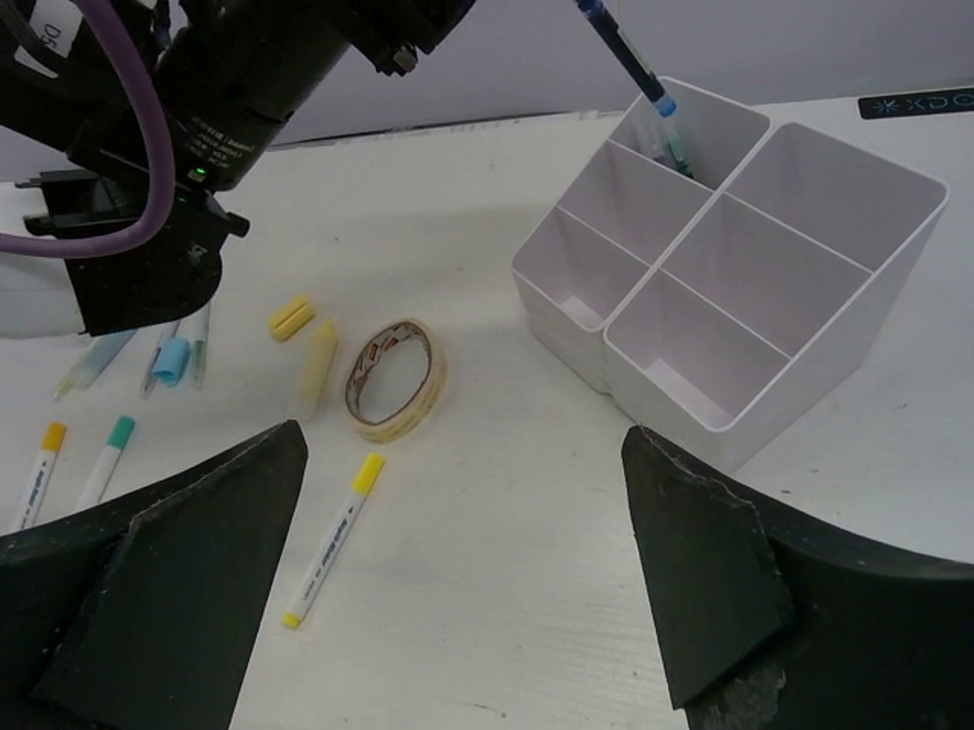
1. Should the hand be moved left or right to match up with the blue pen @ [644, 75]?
Right.
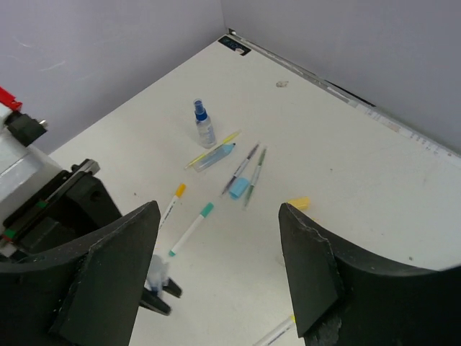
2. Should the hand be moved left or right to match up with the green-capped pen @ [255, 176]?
Right.
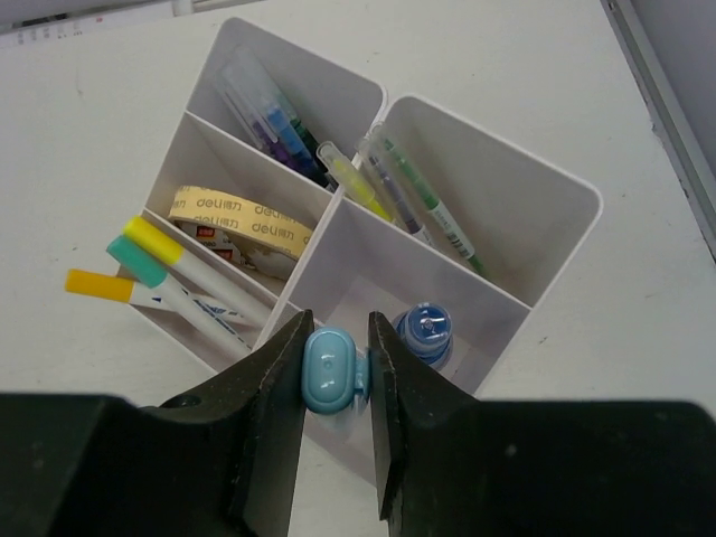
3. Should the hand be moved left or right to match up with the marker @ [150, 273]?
Left.
